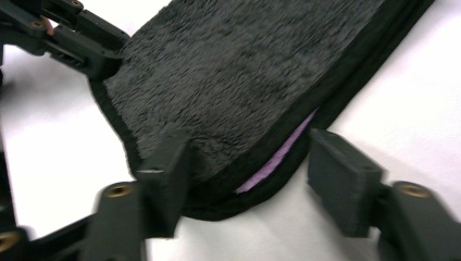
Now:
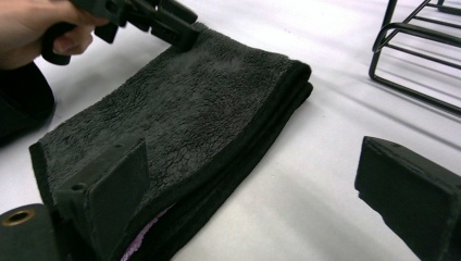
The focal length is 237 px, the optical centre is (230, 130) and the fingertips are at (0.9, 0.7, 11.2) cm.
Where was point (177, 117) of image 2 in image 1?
[271, 18]
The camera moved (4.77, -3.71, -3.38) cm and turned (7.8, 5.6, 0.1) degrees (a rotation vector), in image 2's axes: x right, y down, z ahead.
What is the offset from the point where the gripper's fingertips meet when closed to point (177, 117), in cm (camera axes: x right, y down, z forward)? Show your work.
Match in image 1: (271, 18)
Lens distortion: small
With the camera's turn undone = (271, 18) rotated by (-7.8, -5.6, -0.1) degrees = (246, 56)
Disparity in x = 246 − 177 = 69 px
Pixels from centre = 246 − 230 = 16 px
Depth = (focal length × move right − pixels from centre × move ahead) / disparity = (237 × 4.77 − 16 × (-3.38)) / 69 = (1130.49 − (-54.08)) / 69 = 1184.57 / 69 = 17.2 cm
Right of the camera = (x − centre x) × depth / focal length = (177 − 230) × 17.2 / 237 = -3.8 cm
Down from the camera = (y − centre y) × depth / focal length = (117 − 130) × 17.2 / 237 = -0.9 cm
Offset = (right, down, depth) − fingertips = (-3.8, -0.9, 17.2) − (0.9, 0.7, 11.2) = (-4.7, -1.6, 6.0) cm
Between the fingers? no
